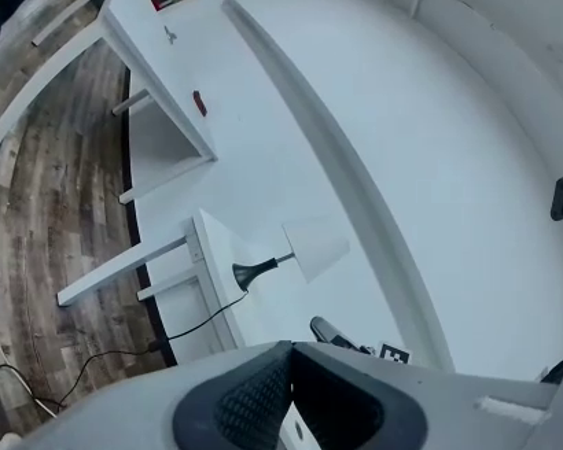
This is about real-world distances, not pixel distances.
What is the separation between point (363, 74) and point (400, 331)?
62.77 inches

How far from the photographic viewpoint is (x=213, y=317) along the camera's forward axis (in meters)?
0.468

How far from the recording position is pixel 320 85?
1.178 metres

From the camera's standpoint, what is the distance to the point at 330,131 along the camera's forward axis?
3.966ft

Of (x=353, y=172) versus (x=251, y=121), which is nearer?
(x=353, y=172)

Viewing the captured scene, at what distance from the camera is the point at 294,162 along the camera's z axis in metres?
1.216

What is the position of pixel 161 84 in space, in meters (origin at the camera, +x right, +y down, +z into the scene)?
(-0.458, -0.545, 0.659)

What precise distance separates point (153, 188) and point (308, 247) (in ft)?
3.828

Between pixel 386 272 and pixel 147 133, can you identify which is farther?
pixel 147 133

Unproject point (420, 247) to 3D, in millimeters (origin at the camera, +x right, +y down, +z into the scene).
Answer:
(662, 100, 873)

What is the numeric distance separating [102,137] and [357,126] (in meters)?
1.696

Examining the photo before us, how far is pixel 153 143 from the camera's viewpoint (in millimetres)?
1349

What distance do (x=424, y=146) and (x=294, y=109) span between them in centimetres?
85.4

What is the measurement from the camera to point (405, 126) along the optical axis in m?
1.056

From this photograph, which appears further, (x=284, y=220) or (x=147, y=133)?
(x=147, y=133)

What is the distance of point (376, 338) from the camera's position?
0.916 metres

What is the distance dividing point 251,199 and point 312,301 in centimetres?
64.6

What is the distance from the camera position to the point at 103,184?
1079mm

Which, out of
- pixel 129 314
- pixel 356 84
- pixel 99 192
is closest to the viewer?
pixel 129 314

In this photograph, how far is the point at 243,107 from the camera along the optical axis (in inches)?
53.67

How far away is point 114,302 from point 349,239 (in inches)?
49.58

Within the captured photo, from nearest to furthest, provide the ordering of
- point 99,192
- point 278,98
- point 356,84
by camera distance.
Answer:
point 99,192 → point 356,84 → point 278,98

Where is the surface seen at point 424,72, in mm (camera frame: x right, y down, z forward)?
(1056, -1167, 1180)
